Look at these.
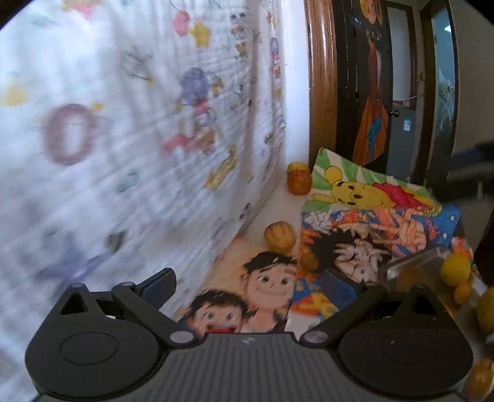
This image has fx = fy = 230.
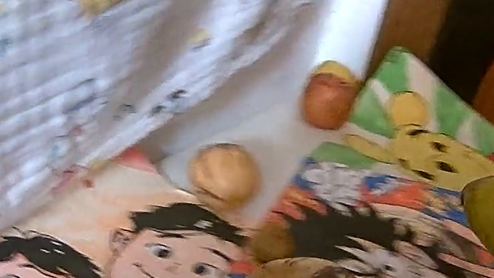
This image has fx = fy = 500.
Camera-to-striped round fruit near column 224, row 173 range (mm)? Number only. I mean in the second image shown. 352
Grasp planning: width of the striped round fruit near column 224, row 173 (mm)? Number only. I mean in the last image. 53
